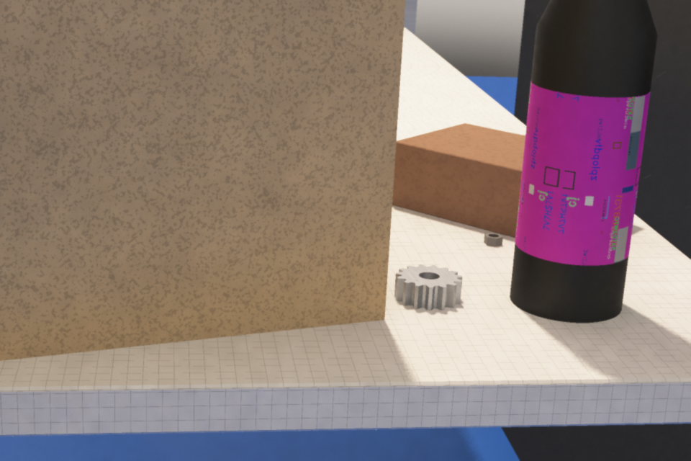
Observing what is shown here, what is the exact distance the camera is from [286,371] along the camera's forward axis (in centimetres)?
68.8

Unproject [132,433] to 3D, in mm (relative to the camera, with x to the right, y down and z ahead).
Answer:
(-119, 113, 668)

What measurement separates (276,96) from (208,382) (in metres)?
0.170

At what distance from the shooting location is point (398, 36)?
0.714m

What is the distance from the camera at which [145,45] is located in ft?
2.159

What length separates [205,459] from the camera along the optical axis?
2.032m

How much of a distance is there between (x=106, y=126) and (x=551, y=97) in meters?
0.277

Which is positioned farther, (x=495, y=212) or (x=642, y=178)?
(x=642, y=178)

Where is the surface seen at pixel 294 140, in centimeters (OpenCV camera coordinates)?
(-3.0, -5.3, 70.9)

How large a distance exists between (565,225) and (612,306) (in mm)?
68

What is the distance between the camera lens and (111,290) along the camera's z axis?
0.694m

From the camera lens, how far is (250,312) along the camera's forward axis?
733mm

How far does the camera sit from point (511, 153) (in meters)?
0.983

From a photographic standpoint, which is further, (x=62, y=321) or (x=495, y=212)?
(x=495, y=212)

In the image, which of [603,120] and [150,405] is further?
[603,120]

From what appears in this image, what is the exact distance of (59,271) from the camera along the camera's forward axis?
67.9cm

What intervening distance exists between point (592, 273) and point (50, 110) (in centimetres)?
35.6
